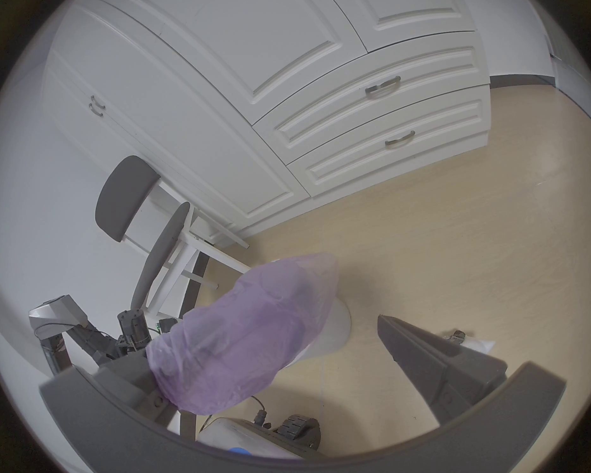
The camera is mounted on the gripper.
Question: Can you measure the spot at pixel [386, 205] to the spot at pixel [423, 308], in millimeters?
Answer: approx. 366 mm

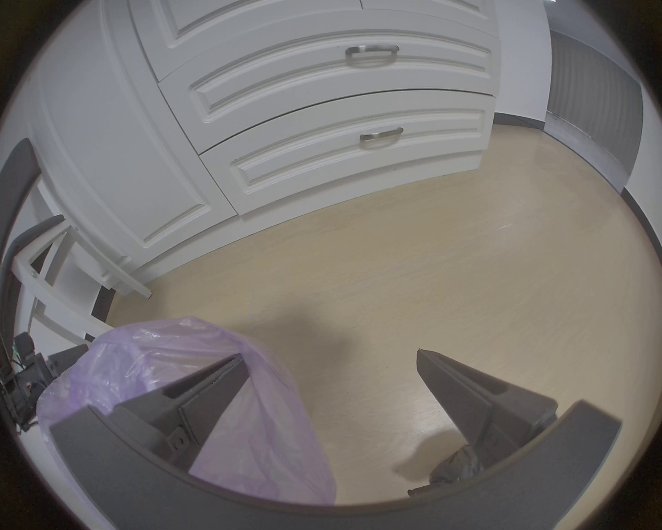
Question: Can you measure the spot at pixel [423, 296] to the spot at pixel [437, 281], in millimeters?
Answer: approx. 45 mm

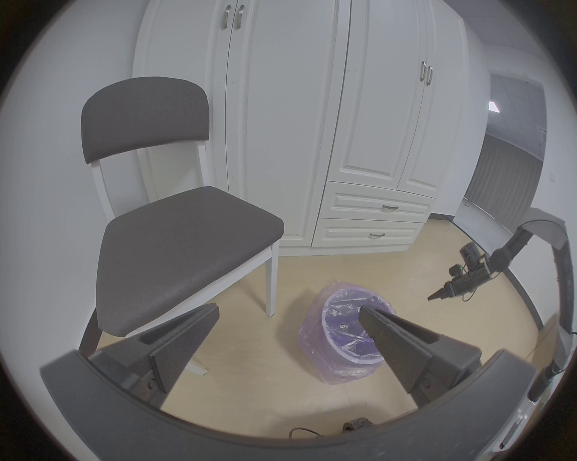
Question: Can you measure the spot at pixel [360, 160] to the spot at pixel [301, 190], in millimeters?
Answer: approx. 281 mm

